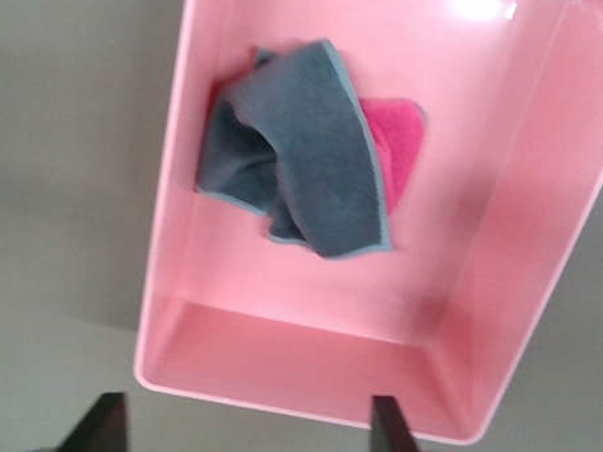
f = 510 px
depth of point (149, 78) about 0.360 meters
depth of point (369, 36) about 0.352 meters
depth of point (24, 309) about 0.426 meters
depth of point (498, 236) about 0.382 meters
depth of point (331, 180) about 0.337 meters
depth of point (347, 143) about 0.328 meters
